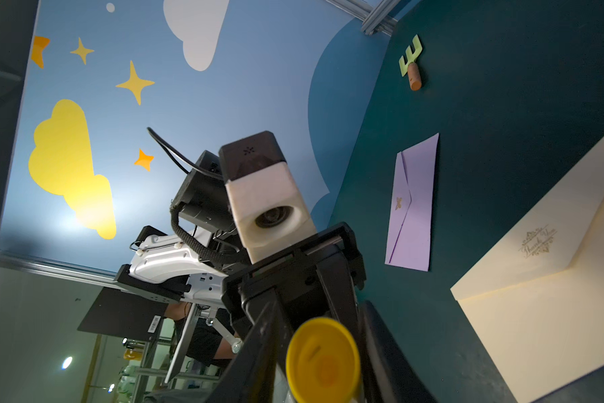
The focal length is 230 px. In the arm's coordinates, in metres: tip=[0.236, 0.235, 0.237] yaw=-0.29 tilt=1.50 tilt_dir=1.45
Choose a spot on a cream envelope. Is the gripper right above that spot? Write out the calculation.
Cream envelope: pixel (552, 325)
Where the gripper would land: (324, 318)
Error right in the picture ≈ -0.017 m (as if seen from straight overhead; perspective puts the point's pixel right of the landing spot)
Error up in the picture ≈ 0.045 m (as if seen from straight overhead; perspective puts the point's pixel below the landing spot)
Picture right, in the arm's axes = (cos(yaw), sin(yaw)) = (cos(-0.29), sin(-0.29)) = (0.958, -0.286)
Picture up, in the arm's axes = (-sin(yaw), cos(yaw)) = (0.286, 0.958)
Move = error right * picture right + error up * picture up = -0.017 * (0.958, -0.286) + 0.045 * (0.286, 0.958) = (-0.003, 0.048) m
Goal = tip + move = (0.236, 0.235) + (-0.003, 0.048) = (0.233, 0.283) m
Length of the move = sqrt((-0.003)^2 + 0.048^2) = 0.048 m
Lined up (within 0.02 m)? 0.048 >= 0.02, so no
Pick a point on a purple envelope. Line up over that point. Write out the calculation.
Purple envelope: pixel (411, 205)
Where the gripper would land: (324, 318)
Error right in the picture ≈ -0.086 m (as if seen from straight overhead; perspective puts the point's pixel right of the landing spot)
Error up in the picture ≈ 0.263 m
Picture right, in the arm's axes = (cos(yaw), sin(yaw)) = (cos(-0.29), sin(-0.29)) = (0.958, -0.286)
Picture up, in the arm's axes = (-sin(yaw), cos(yaw)) = (0.286, 0.958)
Move = error right * picture right + error up * picture up = -0.086 * (0.958, -0.286) + 0.263 * (0.286, 0.958) = (-0.007, 0.277) m
Goal = tip + move = (0.236, 0.235) + (-0.007, 0.277) = (0.229, 0.512) m
Length of the move = sqrt((-0.007)^2 + 0.277^2) = 0.277 m
Already lined up (within 0.02 m)? 0.277 >= 0.02, so no
